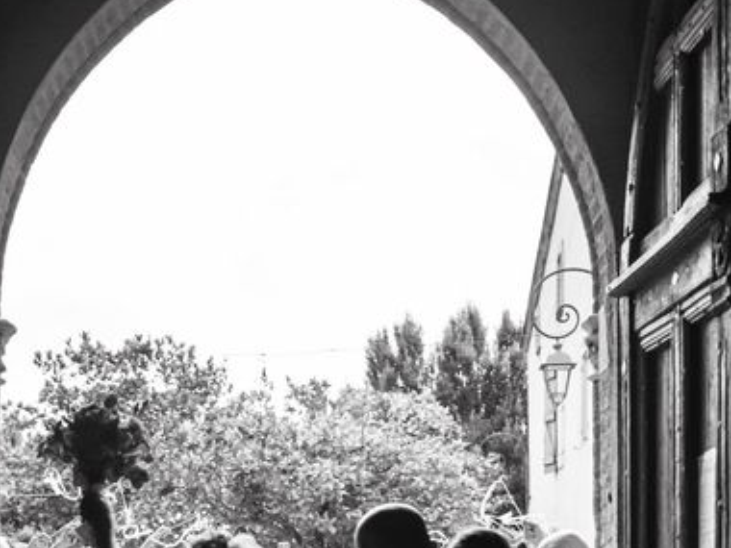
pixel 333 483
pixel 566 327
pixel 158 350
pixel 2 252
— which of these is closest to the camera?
pixel 2 252

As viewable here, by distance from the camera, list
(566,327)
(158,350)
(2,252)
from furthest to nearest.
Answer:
(158,350) > (566,327) > (2,252)

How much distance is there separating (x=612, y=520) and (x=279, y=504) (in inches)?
1296

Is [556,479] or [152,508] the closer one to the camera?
[556,479]

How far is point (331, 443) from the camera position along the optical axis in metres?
40.5

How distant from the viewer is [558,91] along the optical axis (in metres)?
7.38

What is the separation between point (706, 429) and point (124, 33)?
3.03 m

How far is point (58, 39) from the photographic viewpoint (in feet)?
24.0

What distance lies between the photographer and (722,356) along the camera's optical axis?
493 cm

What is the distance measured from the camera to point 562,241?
2567 centimetres

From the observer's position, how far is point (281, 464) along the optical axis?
131 feet

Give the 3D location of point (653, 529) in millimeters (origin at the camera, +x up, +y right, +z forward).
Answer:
(-844, 948, 6546)

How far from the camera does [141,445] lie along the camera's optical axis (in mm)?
5017

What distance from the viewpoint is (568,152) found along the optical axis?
24.8 feet

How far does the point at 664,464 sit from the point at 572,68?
5.54 ft

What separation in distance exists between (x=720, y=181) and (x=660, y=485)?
6.20 ft

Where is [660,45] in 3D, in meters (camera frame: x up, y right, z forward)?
(0.76, 0.98, 6.57)

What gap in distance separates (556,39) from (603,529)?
5.98ft

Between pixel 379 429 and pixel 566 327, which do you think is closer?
pixel 566 327

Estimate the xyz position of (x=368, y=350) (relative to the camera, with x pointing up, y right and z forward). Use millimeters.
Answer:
(-2647, 99, 68076)

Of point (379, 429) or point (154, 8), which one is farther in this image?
point (379, 429)

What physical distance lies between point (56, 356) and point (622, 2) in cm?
4618

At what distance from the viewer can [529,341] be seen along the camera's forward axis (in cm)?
3320
